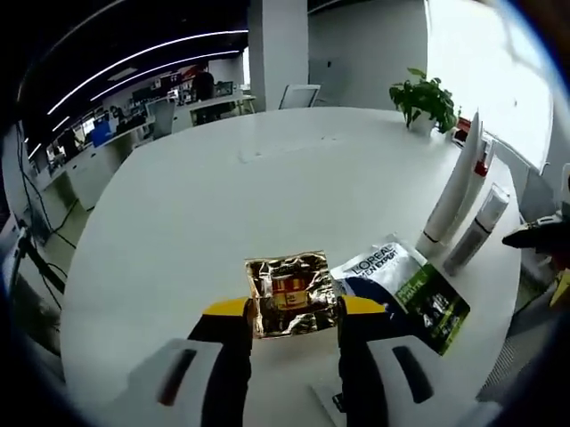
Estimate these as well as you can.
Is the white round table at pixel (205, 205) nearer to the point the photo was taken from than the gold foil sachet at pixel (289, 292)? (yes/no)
no
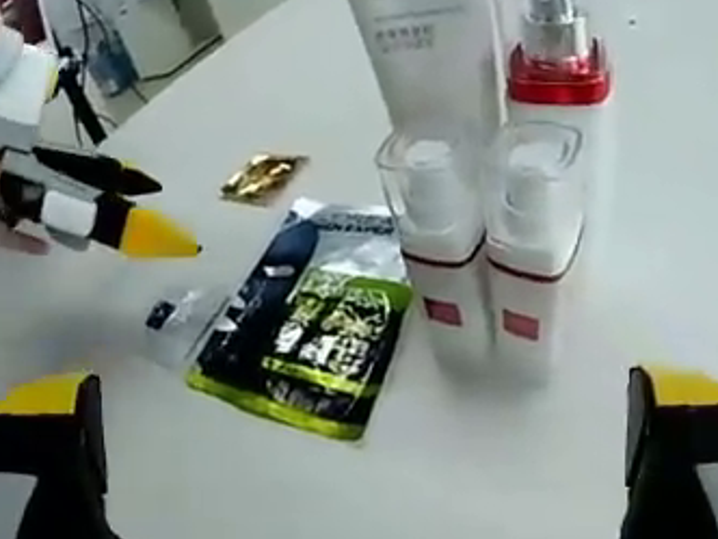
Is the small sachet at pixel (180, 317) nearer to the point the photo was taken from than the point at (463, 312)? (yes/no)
no
